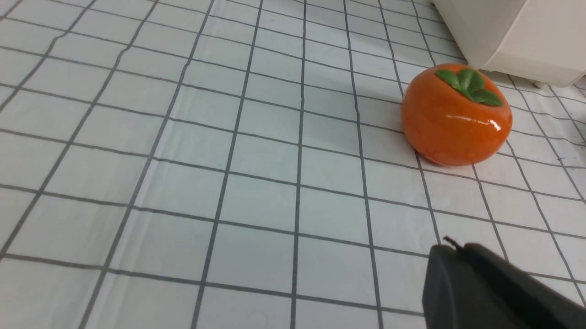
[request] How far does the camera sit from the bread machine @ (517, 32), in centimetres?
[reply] 37 cm
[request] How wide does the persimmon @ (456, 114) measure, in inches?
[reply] 3 in
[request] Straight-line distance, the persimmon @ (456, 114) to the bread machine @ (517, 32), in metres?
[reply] 0.16 m
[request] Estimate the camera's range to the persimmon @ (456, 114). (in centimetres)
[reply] 27 cm
